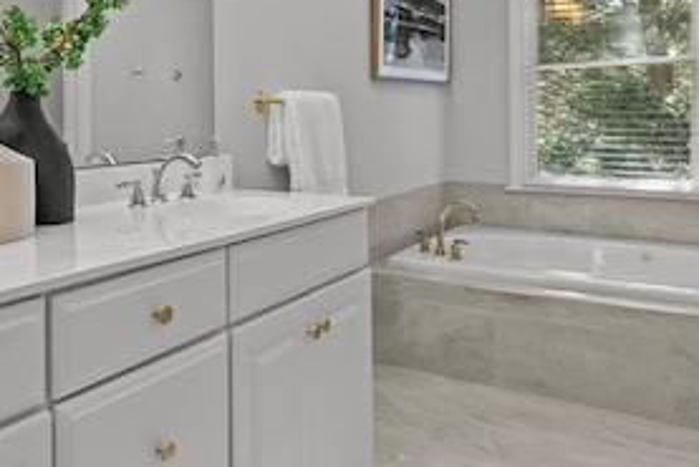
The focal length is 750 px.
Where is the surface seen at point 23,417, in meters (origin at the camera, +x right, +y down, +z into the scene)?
(-0.45, 0.25, 1.03)

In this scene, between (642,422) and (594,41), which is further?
(594,41)

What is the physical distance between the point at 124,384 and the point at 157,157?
3.18ft

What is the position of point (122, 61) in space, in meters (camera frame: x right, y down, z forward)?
(-0.61, -0.46, 1.90)

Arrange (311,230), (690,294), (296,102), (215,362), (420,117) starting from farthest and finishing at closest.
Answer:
1. (420,117)
2. (690,294)
3. (296,102)
4. (311,230)
5. (215,362)

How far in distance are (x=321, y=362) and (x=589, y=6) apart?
2767 mm

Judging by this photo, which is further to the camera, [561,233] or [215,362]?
[561,233]

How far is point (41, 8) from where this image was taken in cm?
164

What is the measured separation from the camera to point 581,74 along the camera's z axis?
3.90 meters

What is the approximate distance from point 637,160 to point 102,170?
285cm

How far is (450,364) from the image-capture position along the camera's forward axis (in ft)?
10.4

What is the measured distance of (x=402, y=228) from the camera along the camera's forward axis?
3630mm

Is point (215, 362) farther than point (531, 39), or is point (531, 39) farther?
point (531, 39)

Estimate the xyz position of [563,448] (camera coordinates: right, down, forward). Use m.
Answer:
(0.66, 0.66, 2.66)

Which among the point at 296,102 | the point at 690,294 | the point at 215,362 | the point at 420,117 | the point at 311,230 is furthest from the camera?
the point at 420,117

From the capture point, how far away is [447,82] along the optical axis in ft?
13.2

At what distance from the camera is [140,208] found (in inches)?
68.3

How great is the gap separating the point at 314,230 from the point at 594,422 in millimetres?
1545

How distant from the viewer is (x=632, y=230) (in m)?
3.85

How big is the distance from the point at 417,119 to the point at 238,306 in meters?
2.41

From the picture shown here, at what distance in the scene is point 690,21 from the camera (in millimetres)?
3665

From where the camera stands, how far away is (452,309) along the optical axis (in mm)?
3124

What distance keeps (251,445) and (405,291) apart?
1698 millimetres
